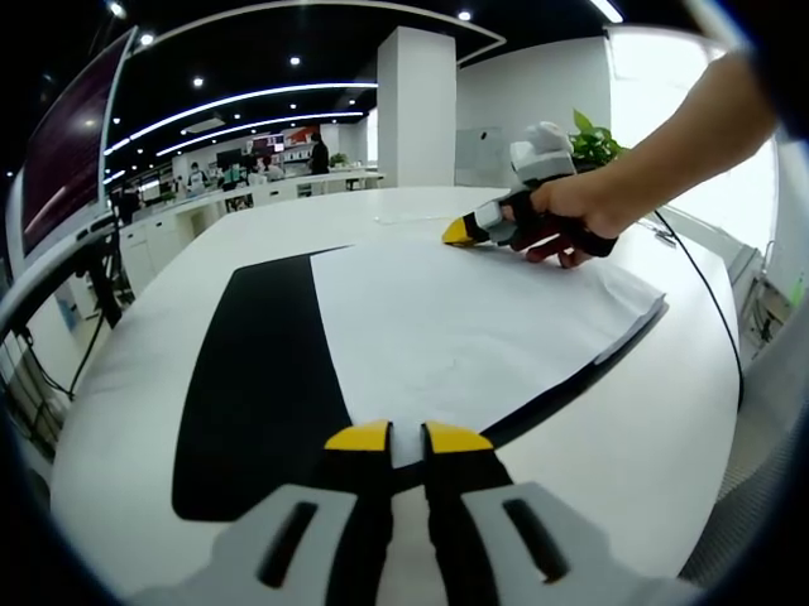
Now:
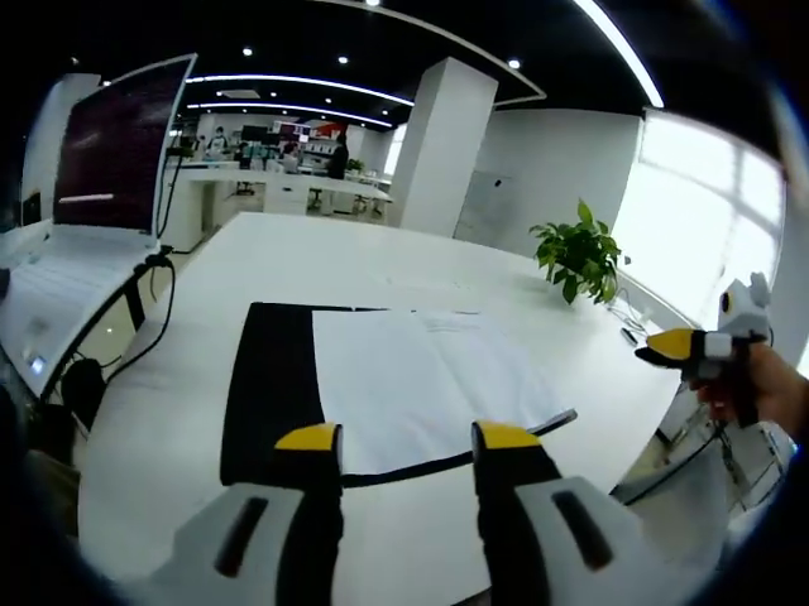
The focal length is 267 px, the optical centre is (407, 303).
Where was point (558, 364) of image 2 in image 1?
[617, 263]
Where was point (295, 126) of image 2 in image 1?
[267, 138]
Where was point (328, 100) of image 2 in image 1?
[292, 106]
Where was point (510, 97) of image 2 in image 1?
[471, 51]
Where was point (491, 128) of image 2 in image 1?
[461, 86]
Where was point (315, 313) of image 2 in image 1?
[313, 258]
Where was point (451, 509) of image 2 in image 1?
[591, 470]
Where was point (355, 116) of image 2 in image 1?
[324, 114]
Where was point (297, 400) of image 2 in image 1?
[291, 356]
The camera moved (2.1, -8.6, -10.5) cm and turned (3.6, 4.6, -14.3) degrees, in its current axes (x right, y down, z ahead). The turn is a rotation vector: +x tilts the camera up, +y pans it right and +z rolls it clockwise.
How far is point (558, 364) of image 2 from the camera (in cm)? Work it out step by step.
In image 1: (617, 263)
Lens distortion: too large to triangulate
Depth by eye ≈ 48.4 cm
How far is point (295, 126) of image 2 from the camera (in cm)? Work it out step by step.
In image 1: (267, 138)
Lens distortion: too large to triangulate
Depth by eye ≈ 377.8 cm
